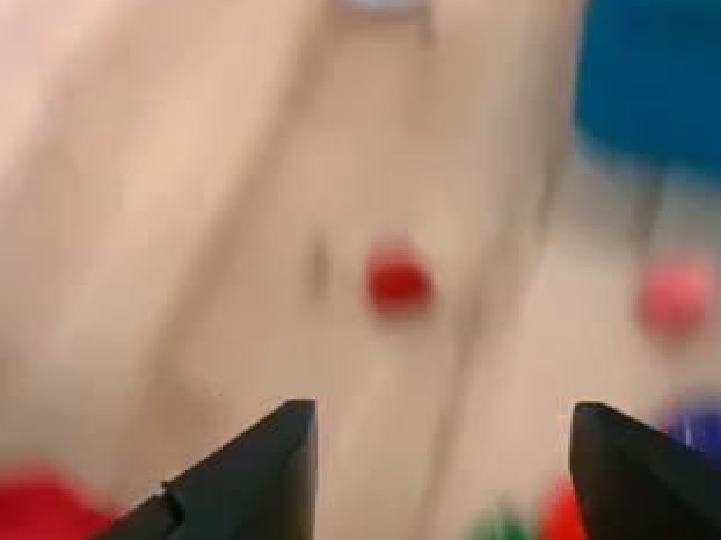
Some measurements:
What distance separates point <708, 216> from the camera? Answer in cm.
Approximately 34.4 centimeters.
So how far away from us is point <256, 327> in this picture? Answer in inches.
That's 12.7 inches.
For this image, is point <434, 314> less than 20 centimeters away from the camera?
No.
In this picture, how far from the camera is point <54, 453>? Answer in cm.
Its depth is about 29.9 centimeters.
